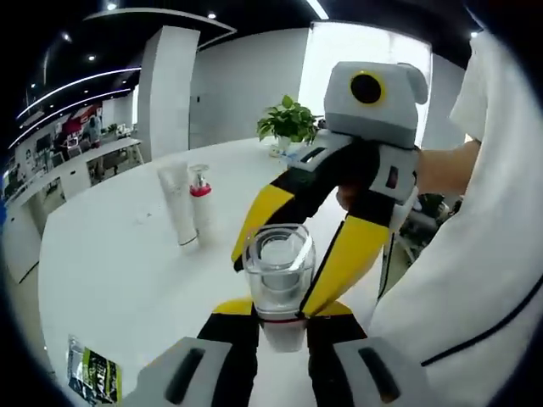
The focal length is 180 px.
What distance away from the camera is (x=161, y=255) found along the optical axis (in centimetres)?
31.0

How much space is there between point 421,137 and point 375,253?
2.53 metres

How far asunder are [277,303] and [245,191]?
21.42 inches

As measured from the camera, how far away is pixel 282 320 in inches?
3.03

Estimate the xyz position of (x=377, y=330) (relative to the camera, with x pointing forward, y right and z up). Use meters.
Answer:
(0.217, 0.160, -0.189)

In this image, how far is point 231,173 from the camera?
720 mm

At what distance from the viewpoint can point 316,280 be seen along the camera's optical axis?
66 millimetres

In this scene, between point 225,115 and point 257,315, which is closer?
point 257,315

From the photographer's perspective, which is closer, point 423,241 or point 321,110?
point 423,241

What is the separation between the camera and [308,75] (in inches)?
75.04

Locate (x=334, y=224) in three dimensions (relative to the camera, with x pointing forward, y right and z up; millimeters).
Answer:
(487, 154, -26)

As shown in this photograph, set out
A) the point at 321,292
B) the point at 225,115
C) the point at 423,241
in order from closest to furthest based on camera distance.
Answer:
the point at 321,292, the point at 423,241, the point at 225,115

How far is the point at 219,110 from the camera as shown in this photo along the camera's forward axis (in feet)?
8.69

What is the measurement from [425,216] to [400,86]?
65.16 inches

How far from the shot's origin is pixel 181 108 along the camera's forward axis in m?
2.07

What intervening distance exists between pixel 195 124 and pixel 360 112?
3753 millimetres

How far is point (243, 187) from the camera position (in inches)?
24.25
